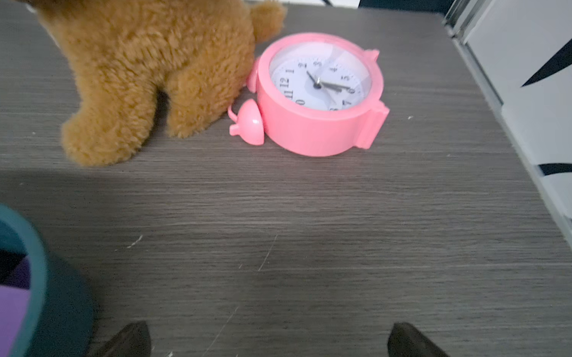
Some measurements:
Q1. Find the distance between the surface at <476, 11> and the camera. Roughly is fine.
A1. Approx. 40 centimetres.

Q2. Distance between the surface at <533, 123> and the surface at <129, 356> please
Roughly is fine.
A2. Approx. 45 centimetres.

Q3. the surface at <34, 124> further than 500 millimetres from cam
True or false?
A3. False.

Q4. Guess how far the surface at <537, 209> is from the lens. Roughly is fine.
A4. Approx. 23 centimetres.

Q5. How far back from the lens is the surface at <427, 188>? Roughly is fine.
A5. Approx. 22 centimetres.

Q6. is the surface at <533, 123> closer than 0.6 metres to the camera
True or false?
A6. True.

